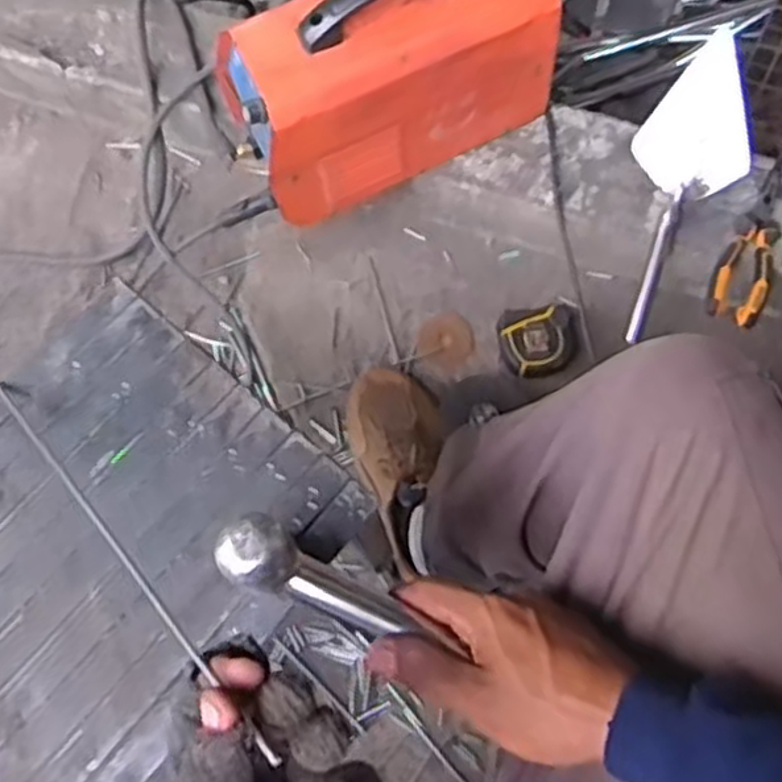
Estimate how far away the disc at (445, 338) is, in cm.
102.9
